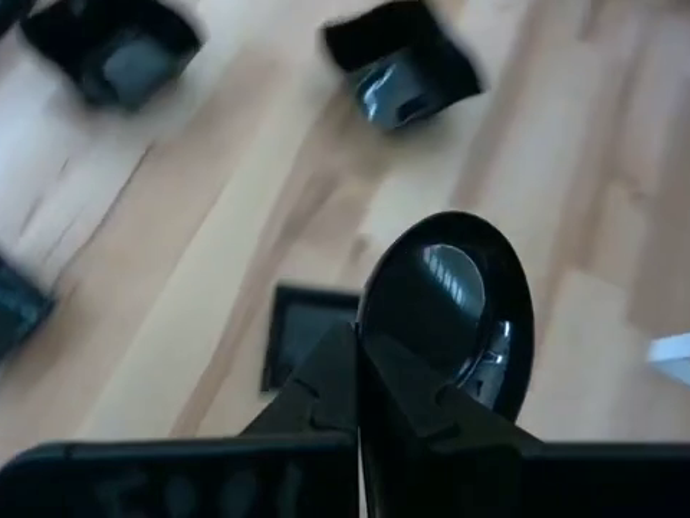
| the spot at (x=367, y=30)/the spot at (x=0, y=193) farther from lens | the spot at (x=367, y=30) |
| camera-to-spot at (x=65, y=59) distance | 27.3 centimetres |
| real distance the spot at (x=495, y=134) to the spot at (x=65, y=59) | 28.4 centimetres |
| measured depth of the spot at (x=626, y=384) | 29.0 centimetres |
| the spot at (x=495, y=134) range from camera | 33.3 centimetres |
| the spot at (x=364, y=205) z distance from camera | 30.1 centimetres |
